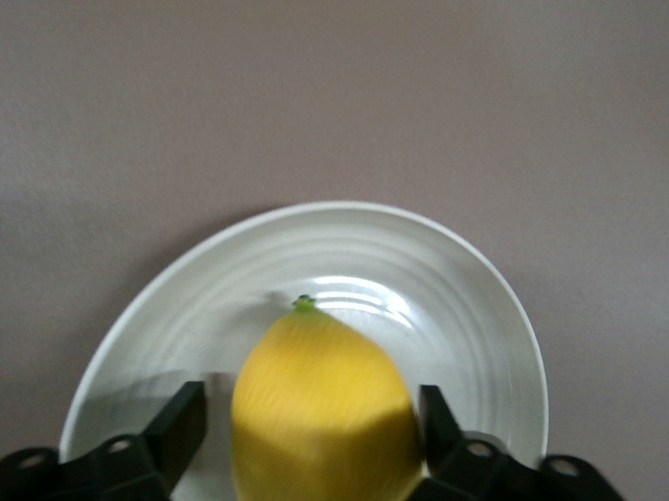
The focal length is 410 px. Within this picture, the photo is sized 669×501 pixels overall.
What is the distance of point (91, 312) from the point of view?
0.490 feet

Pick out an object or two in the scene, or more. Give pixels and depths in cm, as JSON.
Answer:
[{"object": "lemon", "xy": [323, 407], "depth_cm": 12.7}]

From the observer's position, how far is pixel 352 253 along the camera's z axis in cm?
16.7

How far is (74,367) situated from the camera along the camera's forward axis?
5.83 inches

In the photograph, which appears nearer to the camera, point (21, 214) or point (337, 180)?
point (21, 214)

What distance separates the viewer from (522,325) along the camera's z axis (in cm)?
18.4

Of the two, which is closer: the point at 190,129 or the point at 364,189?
the point at 190,129

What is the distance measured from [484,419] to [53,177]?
0.681ft

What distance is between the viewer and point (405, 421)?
13.8 centimetres

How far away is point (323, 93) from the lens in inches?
6.95

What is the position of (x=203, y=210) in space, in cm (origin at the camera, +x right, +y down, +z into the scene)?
(-5.4, -1.8, 16.2)

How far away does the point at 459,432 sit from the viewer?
0.389ft

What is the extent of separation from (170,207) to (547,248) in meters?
0.190

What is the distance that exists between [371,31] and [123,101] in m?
0.110

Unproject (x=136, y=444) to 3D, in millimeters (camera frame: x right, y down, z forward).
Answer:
(-55, 52, 110)

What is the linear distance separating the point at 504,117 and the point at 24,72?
0.207m

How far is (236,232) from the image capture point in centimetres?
13.8

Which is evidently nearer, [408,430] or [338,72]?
[408,430]
